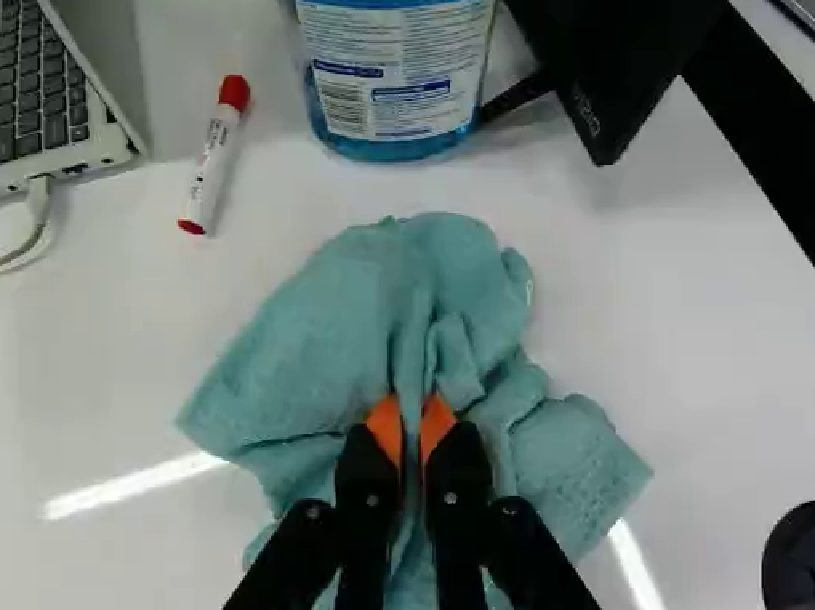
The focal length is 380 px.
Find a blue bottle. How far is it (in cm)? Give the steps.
Location: (394, 80)
Opposite edges: (306, 54), (489, 54)
Apparent size = 489 − 306 = 183 px
Real size ≈ 9.6 cm
Distance = focal length × real size ÷ apparent size = 380 × 9.6 ÷ 183 = 19.9 cm
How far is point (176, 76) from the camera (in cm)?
28.2
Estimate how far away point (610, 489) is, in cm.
17.6
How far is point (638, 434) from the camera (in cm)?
21.4
